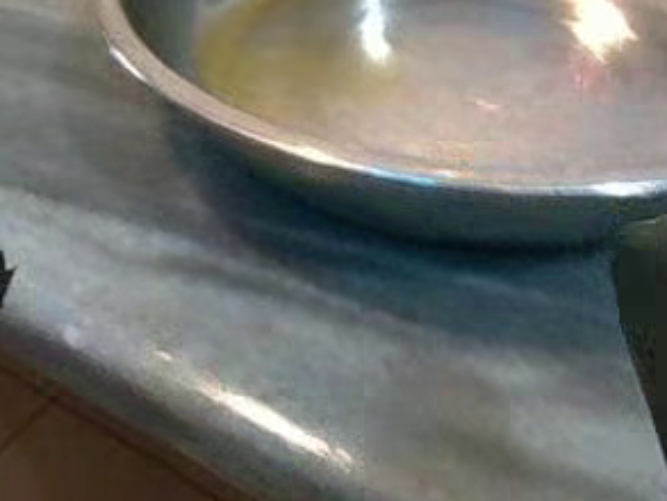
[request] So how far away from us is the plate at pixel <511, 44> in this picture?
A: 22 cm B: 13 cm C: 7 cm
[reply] A
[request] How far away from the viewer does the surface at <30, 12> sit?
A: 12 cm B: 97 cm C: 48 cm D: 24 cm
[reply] D
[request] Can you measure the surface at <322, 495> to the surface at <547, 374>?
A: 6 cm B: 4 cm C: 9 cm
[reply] B
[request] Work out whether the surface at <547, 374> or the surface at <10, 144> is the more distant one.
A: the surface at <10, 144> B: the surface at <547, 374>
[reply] A
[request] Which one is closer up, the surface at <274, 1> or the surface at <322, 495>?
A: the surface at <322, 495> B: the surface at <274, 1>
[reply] A
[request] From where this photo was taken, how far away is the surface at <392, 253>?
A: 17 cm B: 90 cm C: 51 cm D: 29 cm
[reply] A
